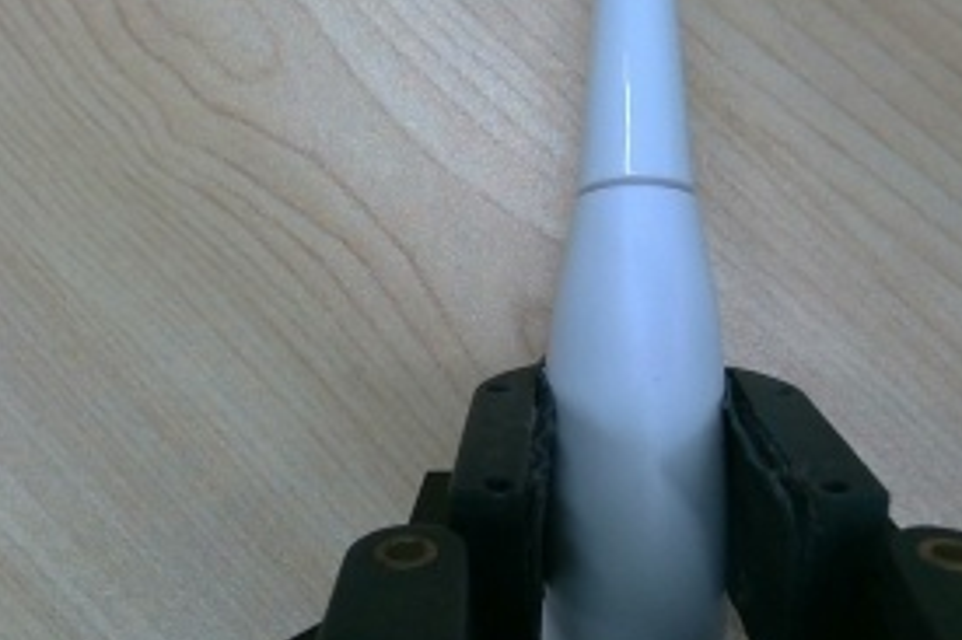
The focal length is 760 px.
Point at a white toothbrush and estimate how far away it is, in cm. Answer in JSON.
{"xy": [631, 470], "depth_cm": 8.5}
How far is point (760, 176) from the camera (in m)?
0.114
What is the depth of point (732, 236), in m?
0.114
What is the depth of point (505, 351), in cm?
11.3
